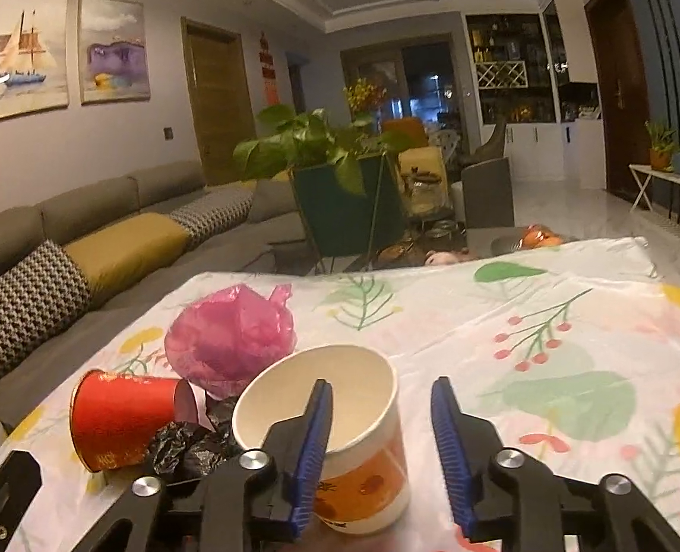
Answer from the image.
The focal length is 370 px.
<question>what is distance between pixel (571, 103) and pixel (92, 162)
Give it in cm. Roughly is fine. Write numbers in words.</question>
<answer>four hundred sixty-six centimetres</answer>
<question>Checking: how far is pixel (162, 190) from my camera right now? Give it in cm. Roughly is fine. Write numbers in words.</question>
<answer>one hundred ninety-five centimetres</answer>
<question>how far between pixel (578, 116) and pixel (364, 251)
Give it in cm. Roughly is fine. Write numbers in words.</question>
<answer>four hundred twenty-seven centimetres</answer>
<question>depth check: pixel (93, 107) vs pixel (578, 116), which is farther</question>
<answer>pixel (578, 116)</answer>
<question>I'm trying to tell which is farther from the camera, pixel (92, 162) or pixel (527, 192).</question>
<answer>pixel (527, 192)</answer>
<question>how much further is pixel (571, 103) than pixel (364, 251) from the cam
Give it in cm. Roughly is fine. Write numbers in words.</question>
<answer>two hundred eighty-four centimetres</answer>
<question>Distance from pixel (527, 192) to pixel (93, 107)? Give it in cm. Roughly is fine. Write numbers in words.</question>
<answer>three hundred ninety-two centimetres</answer>
